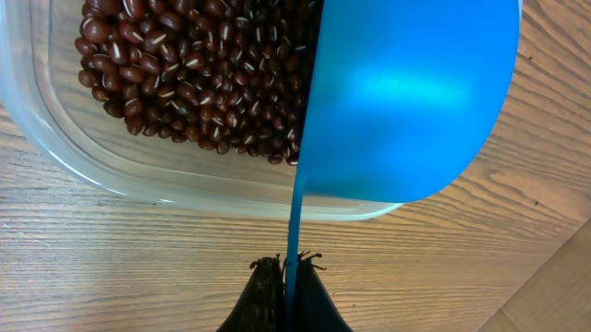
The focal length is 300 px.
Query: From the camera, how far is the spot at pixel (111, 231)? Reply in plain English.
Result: In this image, the depth of the spot at pixel (111, 231) is roughly 18.7 centimeters.
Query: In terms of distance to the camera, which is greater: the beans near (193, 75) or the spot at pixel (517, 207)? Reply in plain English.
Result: Ranking the beans near (193, 75) and the spot at pixel (517, 207) by depth, the farther comes out as the spot at pixel (517, 207).
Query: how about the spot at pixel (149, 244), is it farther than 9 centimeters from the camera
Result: Yes.
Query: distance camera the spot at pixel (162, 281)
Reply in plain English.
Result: The spot at pixel (162, 281) appears at a camera distance of 22.3 centimeters.
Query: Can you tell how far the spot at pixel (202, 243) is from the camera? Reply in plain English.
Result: The depth of the spot at pixel (202, 243) is 21.5 centimeters.
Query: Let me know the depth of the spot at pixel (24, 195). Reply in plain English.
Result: From the lens, the spot at pixel (24, 195) is about 16.0 centimeters away.
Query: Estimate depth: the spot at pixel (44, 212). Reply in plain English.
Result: From the look of it, the spot at pixel (44, 212) is 16.8 centimeters from the camera.
